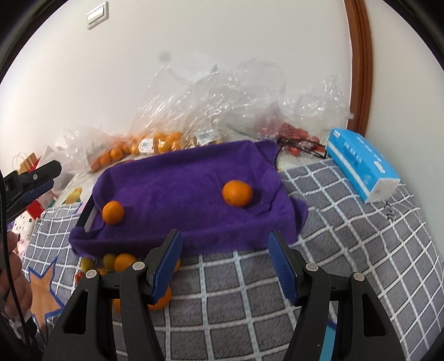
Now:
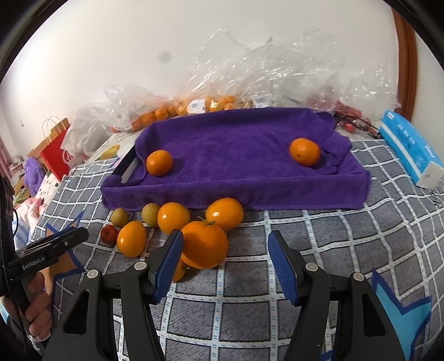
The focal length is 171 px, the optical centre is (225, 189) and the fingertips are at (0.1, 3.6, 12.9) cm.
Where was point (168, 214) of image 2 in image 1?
[122, 263]
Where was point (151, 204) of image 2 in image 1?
[109, 254]
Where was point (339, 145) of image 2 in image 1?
[271, 183]
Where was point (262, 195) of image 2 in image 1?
[191, 243]
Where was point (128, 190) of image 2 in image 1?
[90, 243]
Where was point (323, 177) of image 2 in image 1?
[246, 224]
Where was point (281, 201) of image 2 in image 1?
[213, 245]
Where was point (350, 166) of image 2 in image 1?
[279, 204]
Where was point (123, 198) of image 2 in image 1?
[88, 248]
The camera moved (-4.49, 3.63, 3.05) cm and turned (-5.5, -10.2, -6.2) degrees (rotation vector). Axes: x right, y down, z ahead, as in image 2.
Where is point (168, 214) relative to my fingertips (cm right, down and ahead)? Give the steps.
Same point in image 1: (122, 263)
Lens distortion: too large to triangulate
Estimated depth: about 15.7 cm
Right of the camera: about -5.5 cm
Down from the camera: about 2.5 cm
Offset = (right, down, depth) - fingertips = (-5.5, 2.5, 15.7) - (0.1, 3.6, 12.9) = (-5.6, -1.1, 2.8) cm
Between the fingers? no
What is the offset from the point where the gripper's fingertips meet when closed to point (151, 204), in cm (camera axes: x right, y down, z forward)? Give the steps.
Same point in image 1: (109, 254)
Lens distortion: too large to triangulate
Estimated depth: about 17.7 cm
Right of the camera: about -8.2 cm
Down from the camera: about 1.7 cm
Offset = (right, down, depth) - fingertips = (-8.2, 1.7, 17.7) - (0.1, 3.6, 12.9) = (-8.3, -1.9, 4.8) cm
Between the fingers? no
